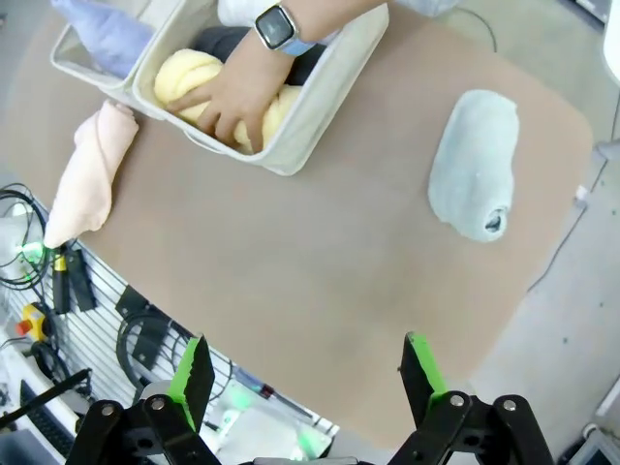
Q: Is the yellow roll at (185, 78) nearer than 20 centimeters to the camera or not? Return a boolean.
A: false
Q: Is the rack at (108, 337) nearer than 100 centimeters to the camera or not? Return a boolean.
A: true
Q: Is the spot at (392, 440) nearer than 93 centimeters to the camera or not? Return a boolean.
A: true
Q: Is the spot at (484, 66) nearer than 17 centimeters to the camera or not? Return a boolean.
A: false
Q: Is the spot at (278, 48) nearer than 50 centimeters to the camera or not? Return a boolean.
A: true
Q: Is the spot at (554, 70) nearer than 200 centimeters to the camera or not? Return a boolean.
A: true
